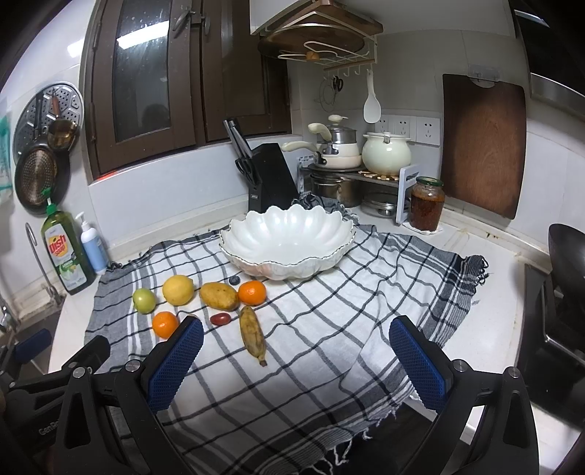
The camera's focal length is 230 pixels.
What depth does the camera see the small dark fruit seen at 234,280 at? Close to 16.5 in.
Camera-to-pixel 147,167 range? Its depth is about 20.5 in.
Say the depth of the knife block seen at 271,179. Close to 26.3 in.
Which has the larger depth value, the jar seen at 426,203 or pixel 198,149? Pixel 198,149 is more distant.
